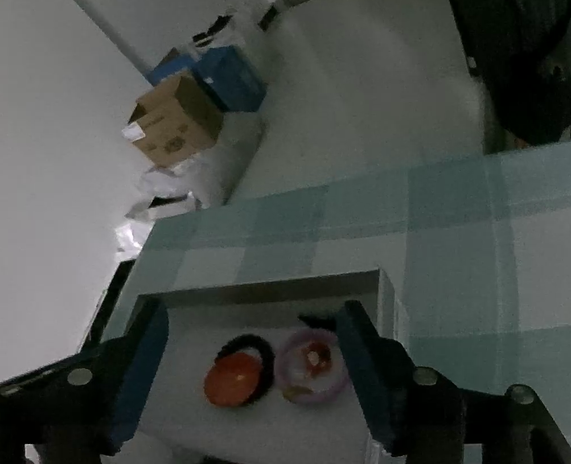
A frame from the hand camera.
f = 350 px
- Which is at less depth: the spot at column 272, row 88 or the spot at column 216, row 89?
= spot at column 216, row 89
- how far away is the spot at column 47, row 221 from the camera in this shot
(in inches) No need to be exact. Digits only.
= 35
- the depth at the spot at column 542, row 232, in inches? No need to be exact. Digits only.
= 7
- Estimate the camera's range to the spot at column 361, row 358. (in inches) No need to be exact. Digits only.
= 4
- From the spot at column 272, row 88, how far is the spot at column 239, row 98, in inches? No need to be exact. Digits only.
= 9
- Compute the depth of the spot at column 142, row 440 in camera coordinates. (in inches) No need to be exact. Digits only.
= 9
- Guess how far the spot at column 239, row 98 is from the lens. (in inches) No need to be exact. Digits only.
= 51
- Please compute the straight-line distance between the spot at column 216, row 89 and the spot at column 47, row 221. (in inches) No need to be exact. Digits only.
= 29
